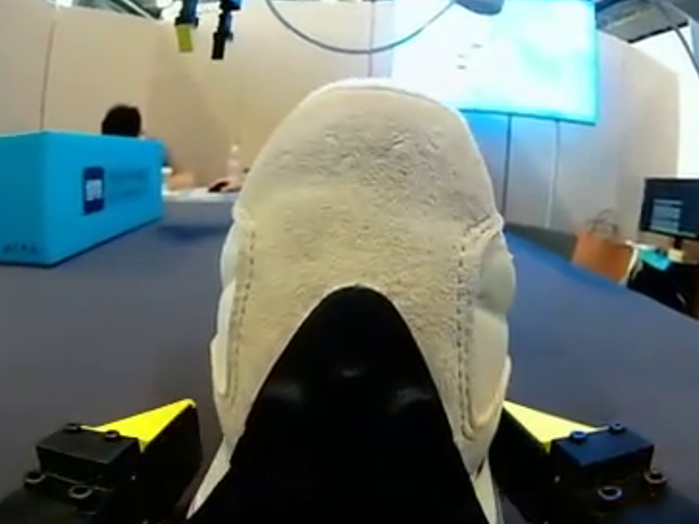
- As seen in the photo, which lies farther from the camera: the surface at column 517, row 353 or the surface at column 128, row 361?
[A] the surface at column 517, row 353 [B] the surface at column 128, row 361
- A
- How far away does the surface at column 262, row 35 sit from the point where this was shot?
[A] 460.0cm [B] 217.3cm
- B
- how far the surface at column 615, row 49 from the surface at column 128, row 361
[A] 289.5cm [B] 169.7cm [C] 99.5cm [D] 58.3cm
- A
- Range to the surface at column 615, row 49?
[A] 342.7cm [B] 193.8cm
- B
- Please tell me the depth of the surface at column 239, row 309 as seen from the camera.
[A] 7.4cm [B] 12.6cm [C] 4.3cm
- A
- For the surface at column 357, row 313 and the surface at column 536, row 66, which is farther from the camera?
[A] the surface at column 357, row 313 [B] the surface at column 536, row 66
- B
